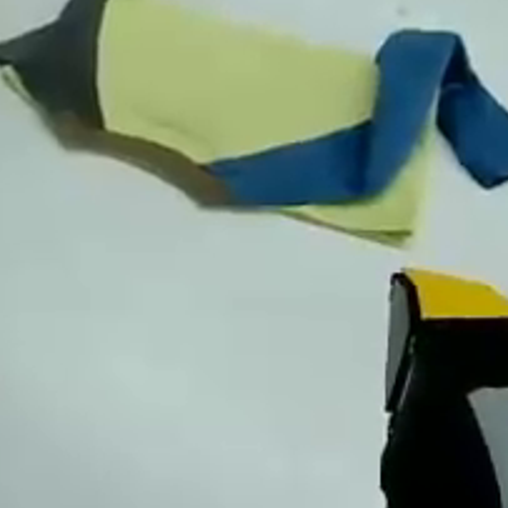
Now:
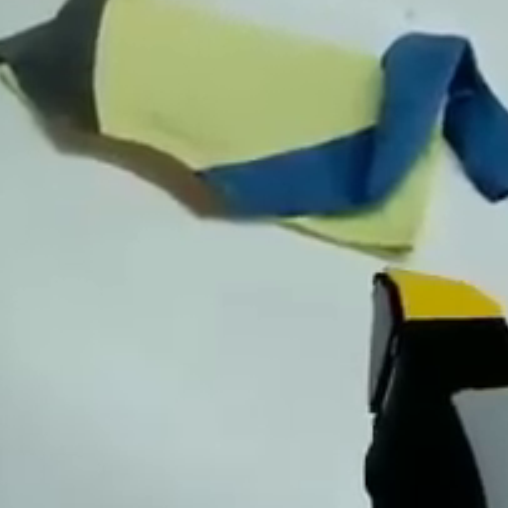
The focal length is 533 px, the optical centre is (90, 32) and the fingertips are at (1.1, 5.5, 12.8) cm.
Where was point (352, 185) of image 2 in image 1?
[351, 175]
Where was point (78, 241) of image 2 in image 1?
[87, 235]
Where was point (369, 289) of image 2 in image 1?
[386, 288]
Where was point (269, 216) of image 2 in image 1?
[272, 206]
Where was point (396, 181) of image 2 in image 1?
[393, 171]
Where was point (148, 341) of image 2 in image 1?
[160, 330]
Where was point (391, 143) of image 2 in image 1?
[386, 135]
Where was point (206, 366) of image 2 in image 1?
[218, 353]
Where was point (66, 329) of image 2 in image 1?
[78, 319]
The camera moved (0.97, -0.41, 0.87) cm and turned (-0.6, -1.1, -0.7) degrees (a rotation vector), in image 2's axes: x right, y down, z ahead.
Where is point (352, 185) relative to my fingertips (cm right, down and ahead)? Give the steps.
Match in image 1: (351, 175)
Lens distortion: too large to triangulate
Estimated depth: about 30.0 cm
Right of the camera: about 16.7 cm
Down from the camera: about 9.7 cm
Offset = (right, down, depth) - fingertips = (16.7, 9.7, 30.0) - (1.1, 5.5, 12.8) = (15.6, 4.2, 17.2) cm
Between the fingers? no
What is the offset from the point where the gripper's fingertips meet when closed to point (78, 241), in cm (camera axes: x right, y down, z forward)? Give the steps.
Match in image 1: (87, 235)
Lens distortion: significant, but it mostly cancels in the depth
With the camera's turn undone = (87, 235) rotated by (0.6, 1.1, 0.7) degrees = (95, 229)
Disparity in x = 95 - 78 = 17 px
Pixels from centre = 95 - 90 = 5 px
Depth = (focal length * move right - pixels from centre * move ahead) / disparity = (533 * 0.97 - 5 * 0.87) / 17 = (517.01 - 4.35) / 17 = 512.66 / 17 = 30.2 cm
Right of the camera: about -0.7 cm
Down from the camera: about 12.5 cm
Offset = (right, down, depth) - fingertips = (-0.7, 12.5, 30.2) - (1.1, 5.5, 12.8) = (-1.8, 7.0, 17.4) cm
Between the fingers? no
